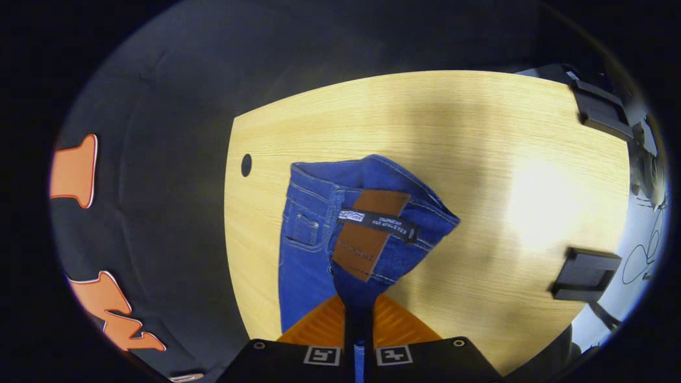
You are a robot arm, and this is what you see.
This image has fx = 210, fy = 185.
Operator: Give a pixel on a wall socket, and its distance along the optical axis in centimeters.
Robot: not found
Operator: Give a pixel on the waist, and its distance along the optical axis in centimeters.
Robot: column 366, row 223, 14 centimeters
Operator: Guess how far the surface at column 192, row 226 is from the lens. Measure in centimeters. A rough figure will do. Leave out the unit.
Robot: 44
